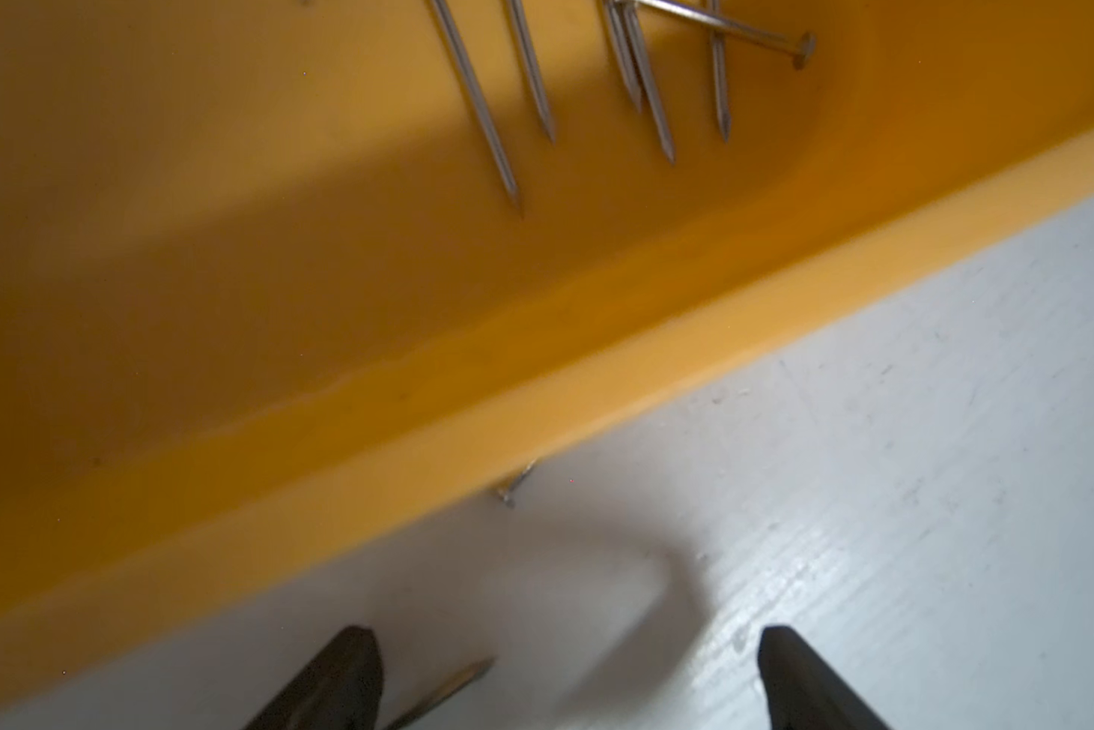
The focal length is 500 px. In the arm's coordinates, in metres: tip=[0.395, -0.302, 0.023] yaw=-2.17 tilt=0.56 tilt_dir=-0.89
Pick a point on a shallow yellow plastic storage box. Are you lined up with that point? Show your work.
Shallow yellow plastic storage box: at (227, 324)
Where the gripper would land: (565, 628)
Gap right in the image ~ -0.063 m
Gap up in the image ~ 0.057 m
Image right, in the arm's axes = (cos(yaw), sin(yaw)) = (cos(-2.17), sin(-2.17)) = (-0.564, -0.826)
Image up, in the arm's axes = (-sin(yaw), cos(yaw)) = (0.826, -0.564)
Move = gap right * image right + gap up * image up = -0.063 * (-0.564, -0.826) + 0.057 * (0.826, -0.564) = (0.083, 0.020) m
Goal = tip + move = (0.395, -0.302) + (0.083, 0.020) = (0.478, -0.282) m
Length of the move = sqrt(0.083**2 + 0.020**2) = 0.085 m
Lined up (within 0.02 m)? 0.085 >= 0.02, so no
